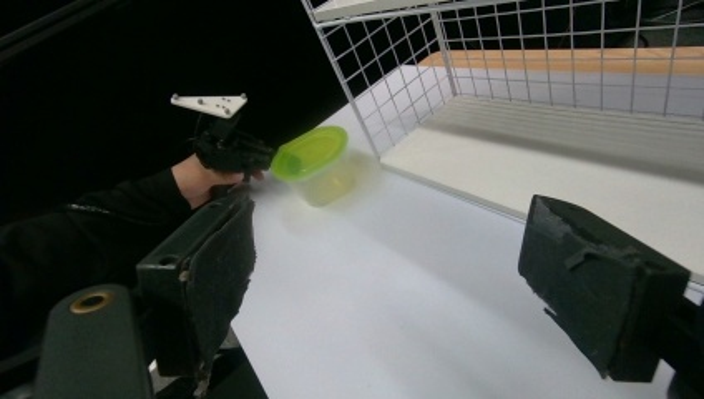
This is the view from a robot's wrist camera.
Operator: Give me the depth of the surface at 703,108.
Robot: Approximately 12.5 inches
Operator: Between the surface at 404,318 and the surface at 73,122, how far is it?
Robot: Approximately 40.1 inches
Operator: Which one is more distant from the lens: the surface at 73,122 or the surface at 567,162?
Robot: The surface at 73,122
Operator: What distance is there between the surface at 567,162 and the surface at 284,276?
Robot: Approximately 11.7 inches
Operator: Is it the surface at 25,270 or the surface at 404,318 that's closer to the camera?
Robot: The surface at 404,318
